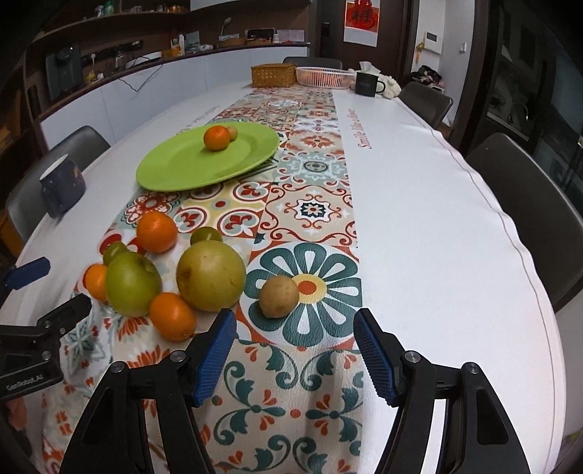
Input: To place the green plate at <181, 163> at the orange at <173, 316>, would a person move it down or up in the picture?
A) up B) down
Output: B
Input: What displacement of the small brown round fruit at <280, 293>, in camera-frame left/right, up/down and forward/back, would make it coincide with the green plate at <181, 163>?
A) 0.159 metres to the right, 0.156 metres up and 0.145 metres forward B) 0.159 metres to the right, 0.156 metres down and 0.145 metres forward C) 0.159 metres to the left, 0.156 metres up and 0.145 metres forward D) 0.159 metres to the left, 0.156 metres down and 0.145 metres forward
Output: C
Input: Which side is the small brown round fruit at <280, 293> on compared to the orange at <173, 316> in the image, right or left?
A) right B) left
Output: A
Input: is the small brown round fruit at <280, 293> narrow enough for a gripper opening of 0.06 metres?
A) Yes B) No
Output: A
